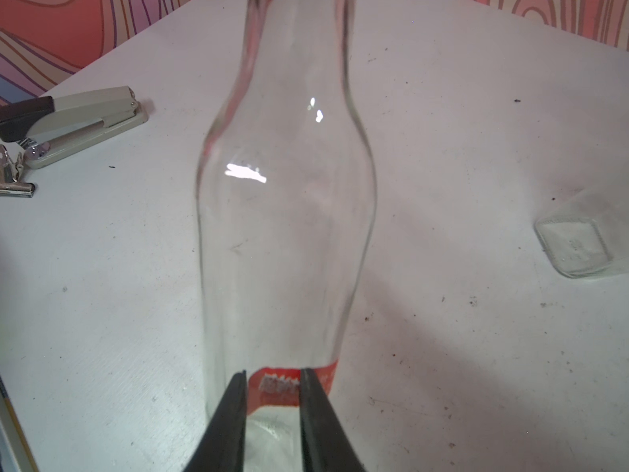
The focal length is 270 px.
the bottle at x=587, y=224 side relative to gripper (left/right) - Right.
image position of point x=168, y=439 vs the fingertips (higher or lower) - Lower.
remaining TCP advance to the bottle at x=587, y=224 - 0.159 m.
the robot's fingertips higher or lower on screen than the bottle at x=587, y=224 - Lower.
